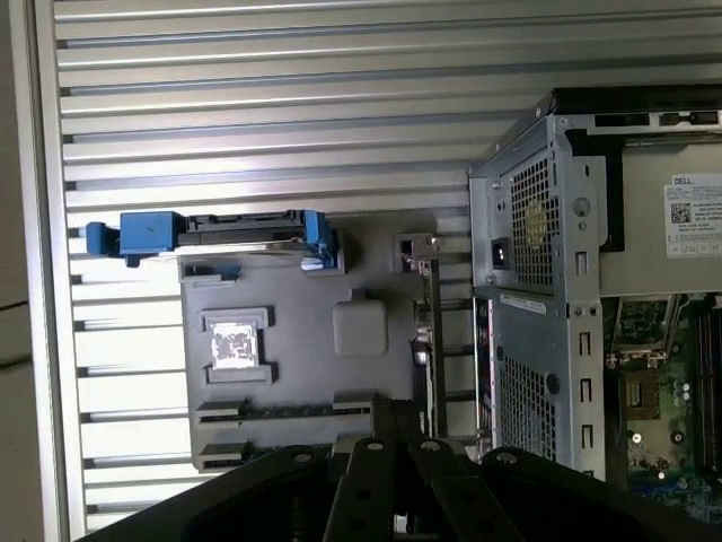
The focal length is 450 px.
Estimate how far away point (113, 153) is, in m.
0.377
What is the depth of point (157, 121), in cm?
37.7
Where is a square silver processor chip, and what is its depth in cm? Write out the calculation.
Position in the image: (234, 343)
Opposite edges: (212, 346), (257, 346)
Size in pixels = 257 - 212 = 45 px
Actual size: about 3.7 cm
Depth = focal length * actual size / size in pixels = 450 * 3.7 / 45 = 37.0 cm
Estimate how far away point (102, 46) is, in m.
0.377
